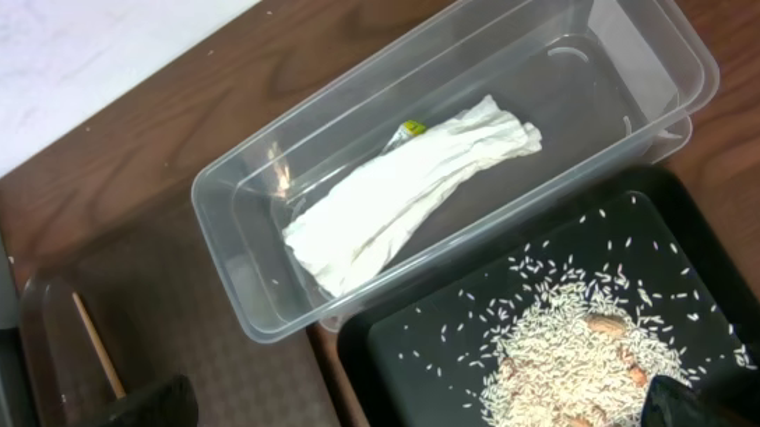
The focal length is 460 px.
**Estimate how much forward motion is left before the fingertips draw even with the black tray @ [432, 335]. A rough figure will do.**
232 mm

**Please report the distance between the fingertips and the napkin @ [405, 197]. A rough figure will do.**
257 mm

**Where does the black tray sit laterally compared with the fingertips? A rough figure will do.**
Right 13 mm

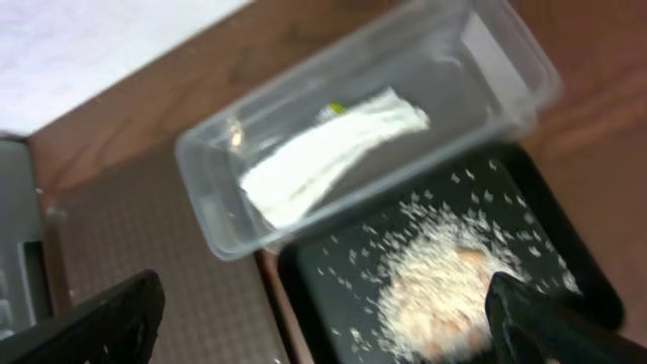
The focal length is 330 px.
**Estimate how much forward motion is left before the fingertips draw even with the white napkin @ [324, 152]. A rough figure will do.**
254 mm

**Please report the distance between the fingertips and the black tray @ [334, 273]. A rough figure will do.**
280 mm

**Where does the yellow-green wrapper sit laterally compared with the fingertips? A rough figure will do.**
Right 15 mm

